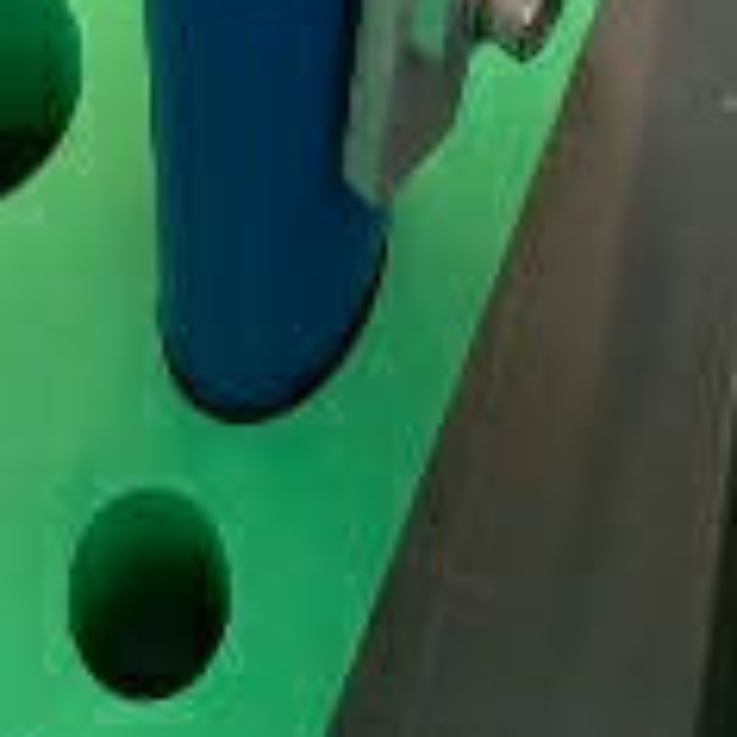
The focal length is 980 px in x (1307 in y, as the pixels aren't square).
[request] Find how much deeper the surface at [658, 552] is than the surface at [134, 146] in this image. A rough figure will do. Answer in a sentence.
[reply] The surface at [658, 552] is 4 cm farther back.
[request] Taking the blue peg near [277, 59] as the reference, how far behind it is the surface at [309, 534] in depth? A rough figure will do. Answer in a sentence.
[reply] My estimate is 5 cm.
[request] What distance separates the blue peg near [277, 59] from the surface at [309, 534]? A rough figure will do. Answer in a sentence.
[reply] I'd say 7 cm.
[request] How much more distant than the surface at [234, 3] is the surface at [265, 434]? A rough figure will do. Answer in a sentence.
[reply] The surface at [265, 434] sits 6 cm further back.
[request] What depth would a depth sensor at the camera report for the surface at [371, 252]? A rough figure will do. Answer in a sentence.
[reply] The surface at [371, 252] sits about 16 cm away.
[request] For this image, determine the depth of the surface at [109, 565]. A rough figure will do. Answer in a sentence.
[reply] I'd say 17 cm.
